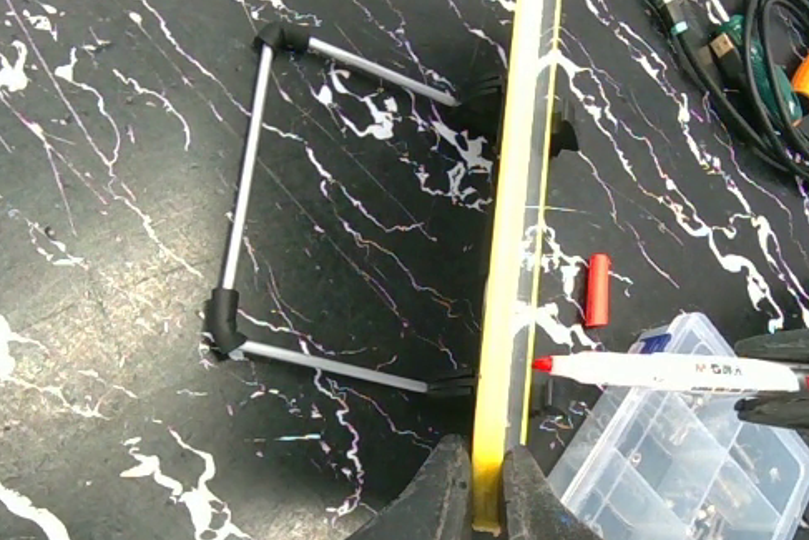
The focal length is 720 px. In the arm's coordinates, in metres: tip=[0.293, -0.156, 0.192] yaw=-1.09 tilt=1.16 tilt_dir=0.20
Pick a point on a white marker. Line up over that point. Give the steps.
White marker: at (661, 371)
Going straight down, the gripper lands at: (254, 479)
Gap right in the picture ≈ 0.052 m
Gap up in the picture ≈ 0.022 m
Picture right, in the arm's axes = (cos(yaw), sin(yaw)) = (cos(-1.09), sin(-1.09)) = (0.462, -0.887)
Picture up, in the arm's axes = (-sin(yaw), cos(yaw)) = (0.887, 0.462)
Move = gap right × picture right + gap up × picture up = 0.052 × (0.462, -0.887) + 0.022 × (0.887, 0.462) = (0.044, -0.036) m
Goal = tip + move = (0.293, -0.156) + (0.044, -0.036) = (0.337, -0.192) m
Distance to move = √(0.044² + (-0.036)²) = 0.057 m
Lined up before the move (within 0.02 m)? 0.057 ≥ 0.02, so no
